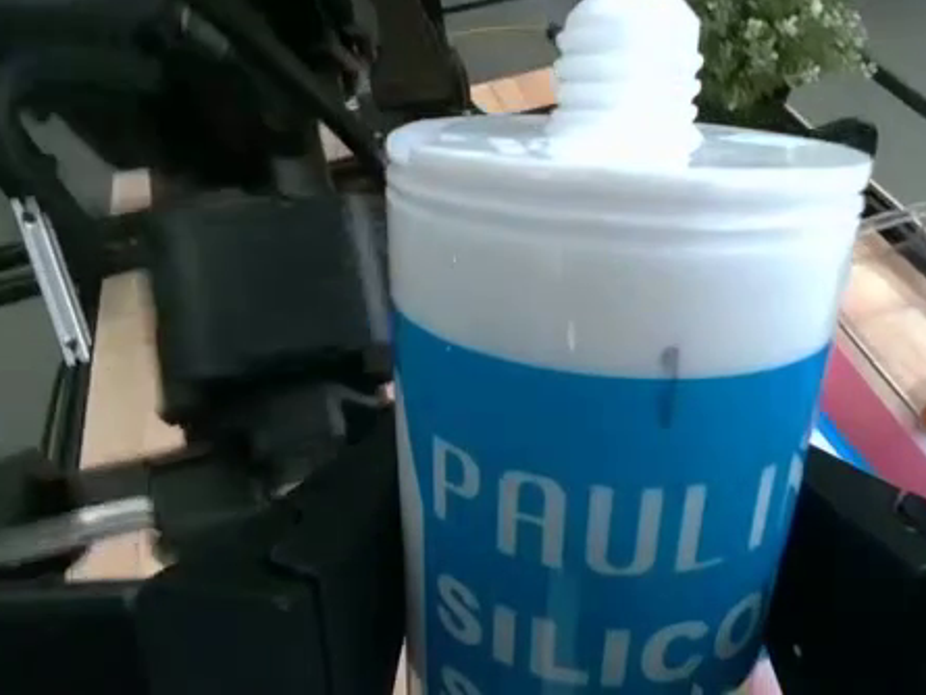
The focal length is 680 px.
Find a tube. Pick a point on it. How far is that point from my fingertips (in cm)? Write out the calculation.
Where the fingertips would meet: pixel (582, 435), depth ≈ 10.9 cm
Tube: pixel (619, 425), depth ≈ 6.0 cm
Ahead = object depth − fingertip depth = 6.0 − 10.9 = -4.9 cm
Right of the fingertips ≈ -0.1 cm
Down from the fingertips ≈ -0.9 cm
Total distance = √(ahead² + right² + down²) = √((-4.9)² + (-0.1)² + (-0.9)²) = 5.0 cm
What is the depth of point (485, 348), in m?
0.06
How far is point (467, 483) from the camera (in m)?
0.07
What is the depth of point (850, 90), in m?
2.28
